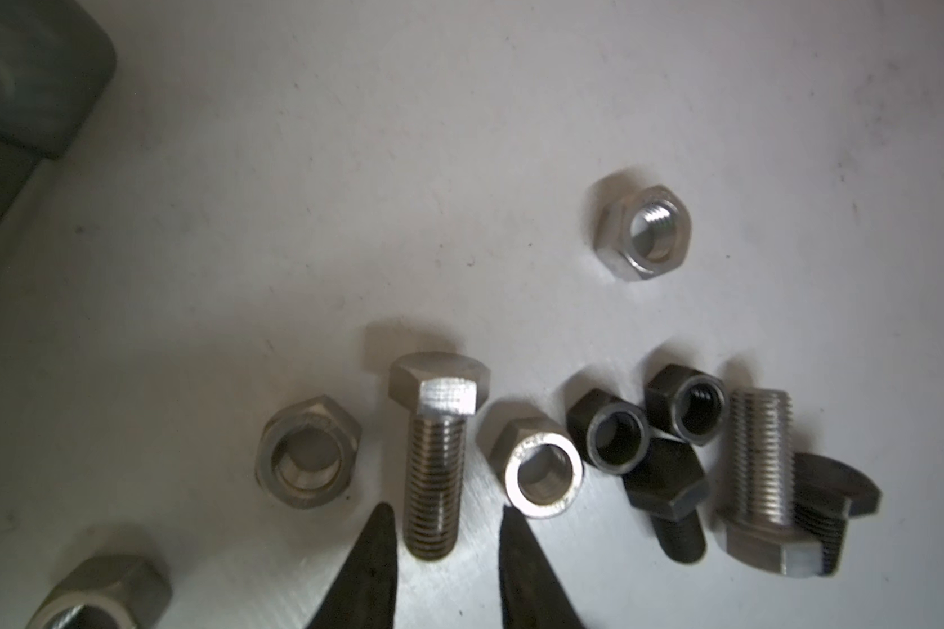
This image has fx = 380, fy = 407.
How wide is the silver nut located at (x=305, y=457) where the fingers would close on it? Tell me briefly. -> 0.9 in, roughly.
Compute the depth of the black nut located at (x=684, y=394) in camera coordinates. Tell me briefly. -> Roughly 4.6 in.
